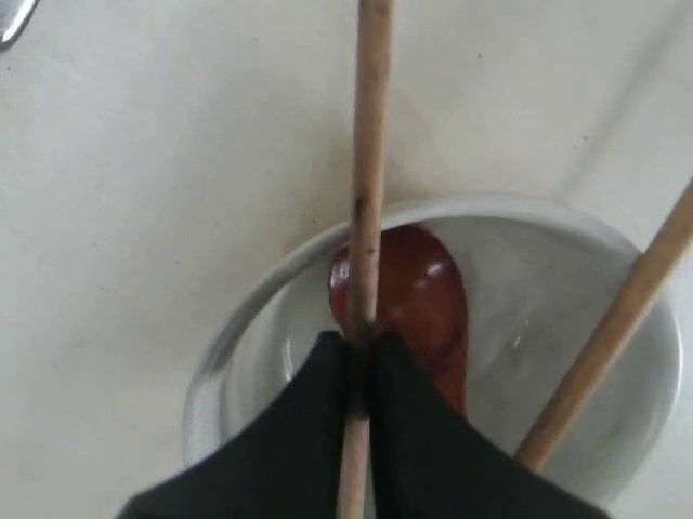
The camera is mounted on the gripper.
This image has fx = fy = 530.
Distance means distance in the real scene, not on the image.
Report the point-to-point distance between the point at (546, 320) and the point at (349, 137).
0.099 m
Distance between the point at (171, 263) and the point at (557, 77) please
0.130 m
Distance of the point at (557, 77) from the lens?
0.161 m
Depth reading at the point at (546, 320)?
0.193 m
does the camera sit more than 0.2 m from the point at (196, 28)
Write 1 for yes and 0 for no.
0
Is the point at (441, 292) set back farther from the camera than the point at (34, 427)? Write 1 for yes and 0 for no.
0
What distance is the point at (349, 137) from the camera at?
0.159 m
